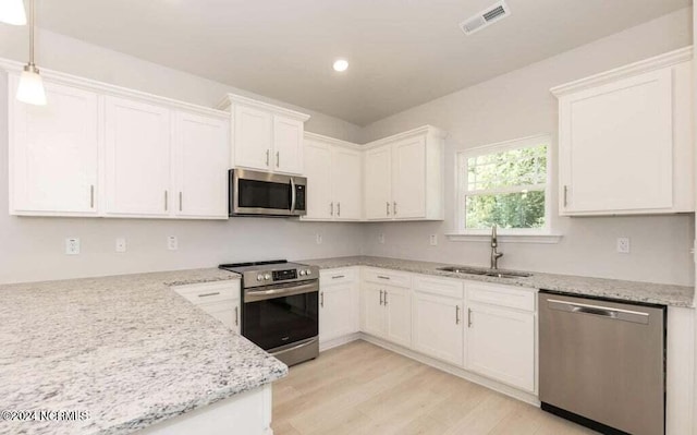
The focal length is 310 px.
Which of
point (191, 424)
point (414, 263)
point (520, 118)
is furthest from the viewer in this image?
point (414, 263)

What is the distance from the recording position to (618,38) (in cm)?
244

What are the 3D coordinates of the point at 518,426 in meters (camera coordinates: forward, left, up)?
(2.10, -1.15, -1.40)

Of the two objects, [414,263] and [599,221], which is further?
[414,263]

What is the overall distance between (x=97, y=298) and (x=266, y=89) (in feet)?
8.27

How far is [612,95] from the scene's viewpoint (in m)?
2.15

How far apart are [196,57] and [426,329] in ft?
10.7

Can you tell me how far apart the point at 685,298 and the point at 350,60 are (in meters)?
2.88

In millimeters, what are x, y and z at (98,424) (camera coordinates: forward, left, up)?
(641, 514, -425)

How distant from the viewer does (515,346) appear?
2.39m

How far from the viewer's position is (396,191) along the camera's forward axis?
3.68 m

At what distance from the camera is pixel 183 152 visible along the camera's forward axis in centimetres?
271

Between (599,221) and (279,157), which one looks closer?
(599,221)

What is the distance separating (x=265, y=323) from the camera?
281 centimetres

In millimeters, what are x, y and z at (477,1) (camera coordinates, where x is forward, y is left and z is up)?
(2100, -869, 1452)

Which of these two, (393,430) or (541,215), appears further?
(541,215)

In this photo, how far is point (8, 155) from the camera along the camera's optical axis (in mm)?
2232

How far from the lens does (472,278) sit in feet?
8.68

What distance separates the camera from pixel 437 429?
6.82 ft

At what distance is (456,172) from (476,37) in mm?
1384

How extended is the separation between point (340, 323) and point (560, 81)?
3.13 meters

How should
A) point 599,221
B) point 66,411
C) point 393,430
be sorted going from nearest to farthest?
point 66,411, point 393,430, point 599,221

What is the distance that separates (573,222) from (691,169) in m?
0.83
